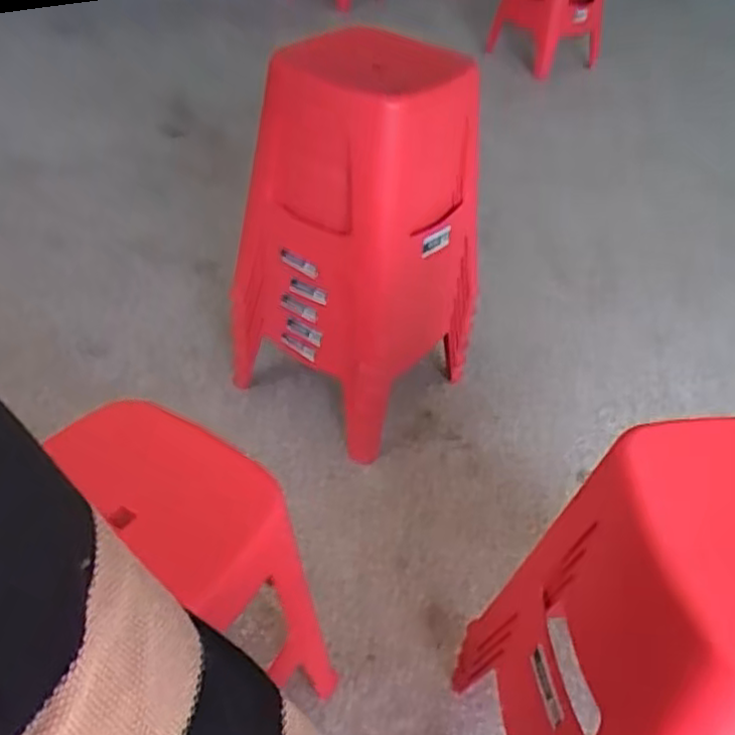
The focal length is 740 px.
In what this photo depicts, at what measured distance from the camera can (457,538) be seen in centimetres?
135.4

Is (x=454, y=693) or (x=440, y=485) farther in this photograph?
(x=440, y=485)

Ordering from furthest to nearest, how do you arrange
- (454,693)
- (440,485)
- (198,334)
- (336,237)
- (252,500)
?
(198,334)
(440,485)
(336,237)
(454,693)
(252,500)

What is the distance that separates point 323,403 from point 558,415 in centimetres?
49.7

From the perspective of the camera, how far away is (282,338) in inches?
55.94

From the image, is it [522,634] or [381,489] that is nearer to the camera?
[522,634]

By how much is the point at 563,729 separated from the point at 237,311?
3.578 feet

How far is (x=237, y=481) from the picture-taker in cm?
86.5

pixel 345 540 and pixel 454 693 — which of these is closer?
pixel 454 693

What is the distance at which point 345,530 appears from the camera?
1.332 metres

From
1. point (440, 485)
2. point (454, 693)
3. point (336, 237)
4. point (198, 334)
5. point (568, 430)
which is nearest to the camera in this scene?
point (454, 693)

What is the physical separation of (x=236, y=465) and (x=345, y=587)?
0.517 m

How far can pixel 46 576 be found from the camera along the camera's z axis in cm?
25.3

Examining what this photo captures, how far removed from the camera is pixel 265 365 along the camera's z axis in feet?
5.263

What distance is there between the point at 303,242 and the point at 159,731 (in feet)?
3.644

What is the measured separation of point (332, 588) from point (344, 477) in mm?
212

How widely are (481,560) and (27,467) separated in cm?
117.3

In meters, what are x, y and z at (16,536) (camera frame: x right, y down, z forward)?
(-0.119, 0.057, 0.251)

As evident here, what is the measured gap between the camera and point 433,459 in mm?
1427

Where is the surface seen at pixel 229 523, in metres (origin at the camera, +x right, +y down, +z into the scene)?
(-0.163, 0.183, 0.874)

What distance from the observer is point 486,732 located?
1.081 metres

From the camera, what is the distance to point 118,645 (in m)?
0.228

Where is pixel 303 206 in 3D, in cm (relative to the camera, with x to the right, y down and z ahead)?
(-10.7, -26.9, 124.2)
